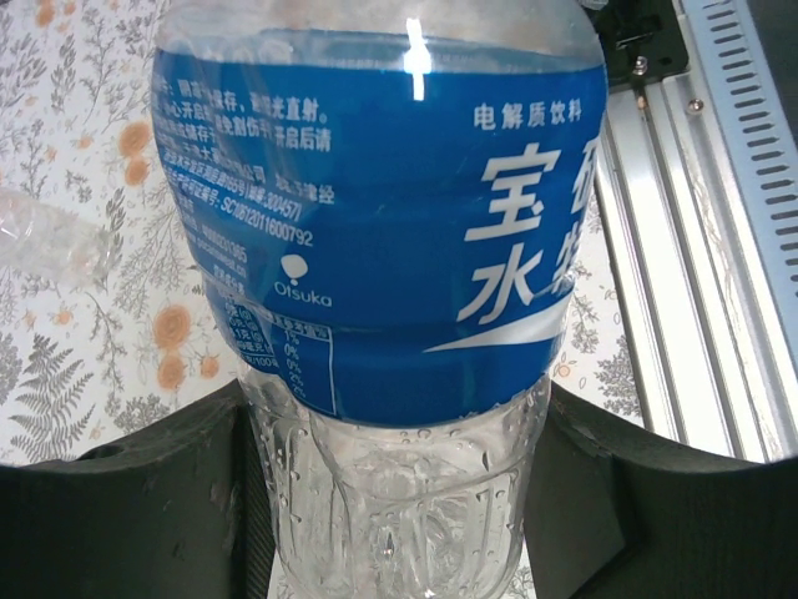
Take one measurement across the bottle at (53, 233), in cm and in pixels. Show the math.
Actual span ≈ 7.3 cm
Opposite edges: (39, 276), (62, 210)
Span in pixels = √((62 - 39)² + (276 - 210)²) = 70 px
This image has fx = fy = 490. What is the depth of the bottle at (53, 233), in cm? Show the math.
Distance = focal length × actual span / span in pixels = 490 × 7.3 / 70 = 51.1 cm
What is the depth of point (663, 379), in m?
0.323
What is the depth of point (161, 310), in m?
0.447
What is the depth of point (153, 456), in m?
0.073
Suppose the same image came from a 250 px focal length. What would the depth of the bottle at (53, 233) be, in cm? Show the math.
Distance = focal length × actual span / span in pixels = 250 × 7.3 / 70 = 26.1 cm
